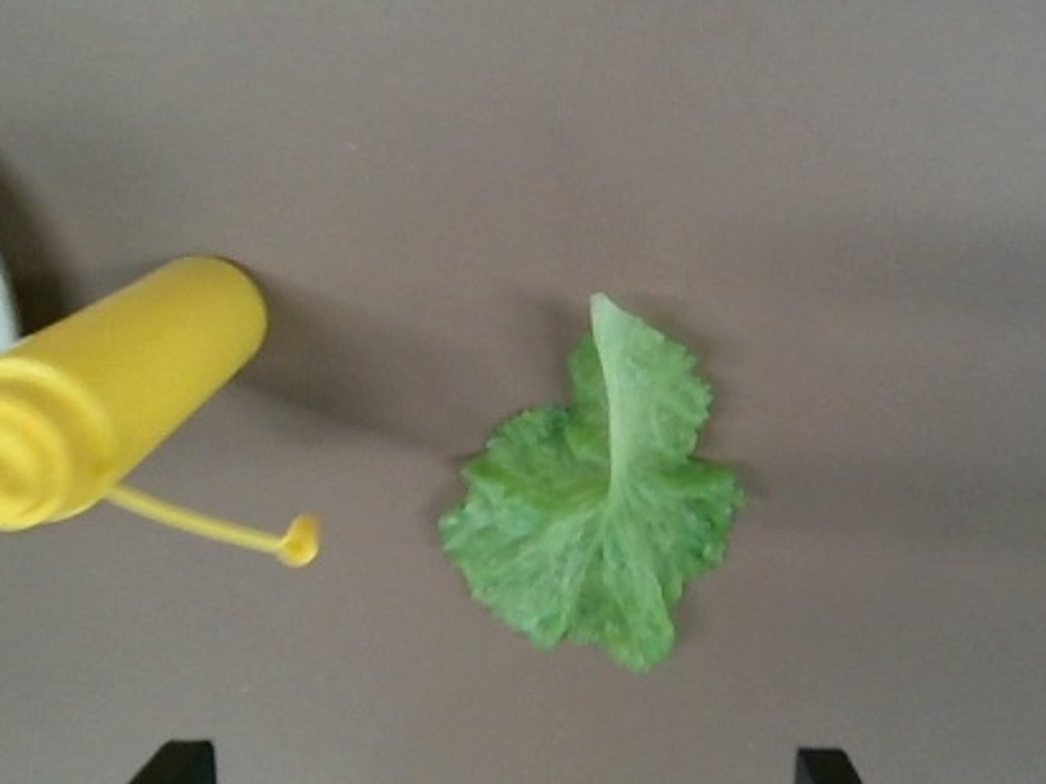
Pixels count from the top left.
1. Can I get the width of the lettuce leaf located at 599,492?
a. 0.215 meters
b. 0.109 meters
b. 0.109 meters
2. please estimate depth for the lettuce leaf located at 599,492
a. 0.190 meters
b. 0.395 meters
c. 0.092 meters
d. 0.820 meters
b. 0.395 meters
